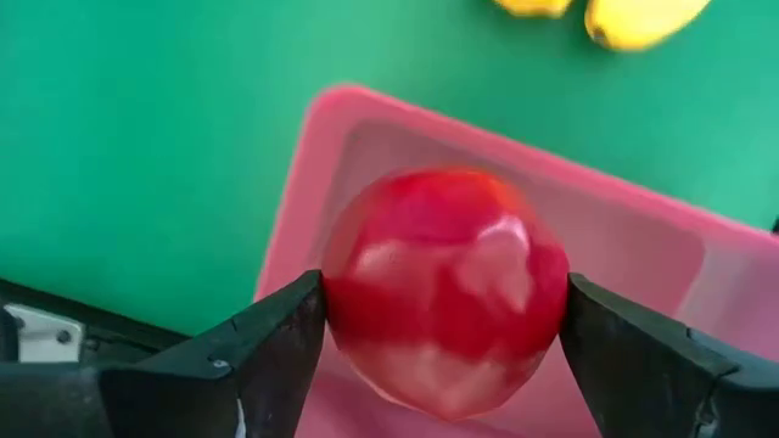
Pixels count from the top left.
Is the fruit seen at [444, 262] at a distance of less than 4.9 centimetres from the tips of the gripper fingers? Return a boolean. True
